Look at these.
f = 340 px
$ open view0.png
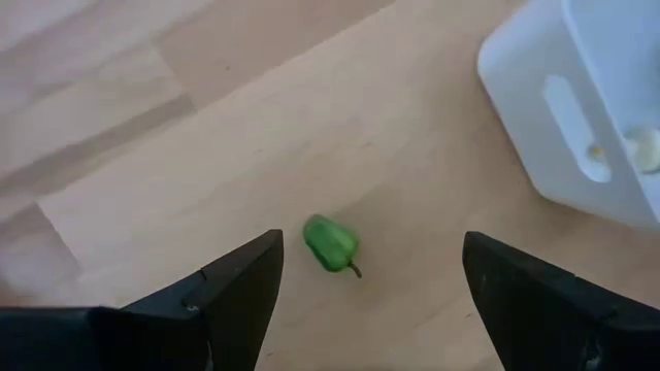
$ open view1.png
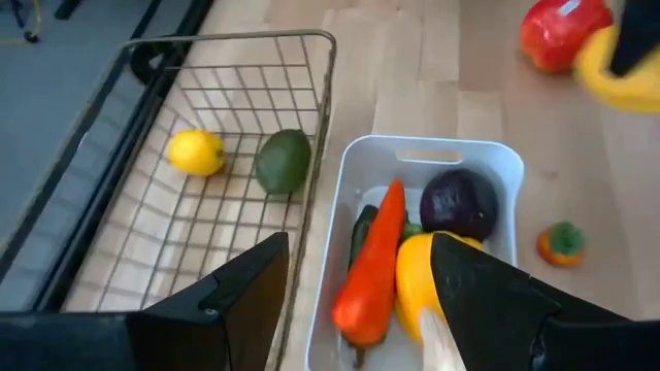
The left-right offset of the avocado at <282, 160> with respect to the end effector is 0.06 m to the left.
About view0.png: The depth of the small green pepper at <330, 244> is 0.20 m.
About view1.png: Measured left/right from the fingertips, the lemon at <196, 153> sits 0.15 m to the left.
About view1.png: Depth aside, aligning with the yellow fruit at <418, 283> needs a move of 0.05 m to the right and 0.08 m down.
